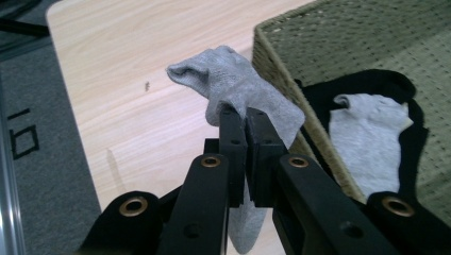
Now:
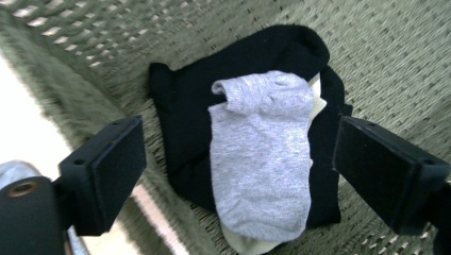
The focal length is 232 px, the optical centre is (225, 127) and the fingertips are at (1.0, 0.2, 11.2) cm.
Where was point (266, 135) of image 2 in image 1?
[370, 133]
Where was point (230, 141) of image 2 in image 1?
[345, 133]
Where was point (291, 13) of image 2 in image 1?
[384, 63]
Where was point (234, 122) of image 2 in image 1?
[347, 122]
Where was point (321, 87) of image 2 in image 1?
[409, 112]
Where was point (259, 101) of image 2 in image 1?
[369, 110]
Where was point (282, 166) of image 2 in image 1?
[379, 156]
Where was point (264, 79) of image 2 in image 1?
[373, 97]
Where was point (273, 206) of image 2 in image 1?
[370, 183]
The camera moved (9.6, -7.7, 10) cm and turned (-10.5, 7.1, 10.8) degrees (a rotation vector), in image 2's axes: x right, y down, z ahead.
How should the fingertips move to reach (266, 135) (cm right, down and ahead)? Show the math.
In image 1: (370, 133)
Lens distortion: small
Without the rotation = (370, 133) rotated by (10.5, -7.1, -10.8) degrees = (330, 68)
Parallax in y = 68 - 135 = -67 px
Pixels from centre = 68 - 127 = -59 px
Depth = (focal length × move down - pixels from centre × move ahead) / parallax = (232 × (-7.7) - (-59) × 10) / (-67) = (-1786.4 - (-590)) / (-67) = -1196.4 / (-67) = 17.9 cm
Right of the camera = (x - centre x) × depth / focal length = (266 - 225) × 17.9 / 232 = 3.2 cm
Down from the camera = (y - centre y) × depth / focal length = (135 - 127) × 17.9 / 232 = 0.6 cm
Offset = (right, down, depth) - fingertips = (3.2, 0.6, 17.9) - (1.0, 0.2, 11.2) = (2.2, 0.4, 6.7) cm
Would closing now pinch that exact spot? no
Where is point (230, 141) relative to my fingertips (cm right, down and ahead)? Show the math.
In image 1: (345, 133)
Lens distortion: small
Without the rotation = (345, 133) rotated by (10.5, -7.1, -10.8) degrees = (308, 72)
Parallax in x = 308 - 230 = 78 px
Pixels from centre = 308 - 225 = 83 px
Depth = (focal length × move right - pixels from centre × move ahead) / parallax = (232 × 9.6 - 83 × 10) / 78 = (2227.2 - 830) / 78 = 1397.2 / 78 = 17.9 cm
Right of the camera = (x - centre x) × depth / focal length = (230 - 225) × 17.9 / 232 = 0.4 cm
Down from the camera = (y - centre y) × depth / focal length = (141 - 127) × 17.9 / 232 = 1.1 cm
Offset = (right, down, depth) - fingertips = (0.4, 1.1, 17.9) - (1.0, 0.2, 11.2) = (-0.6, 0.9, 6.7) cm
Would closing now pinch that exact spot? no
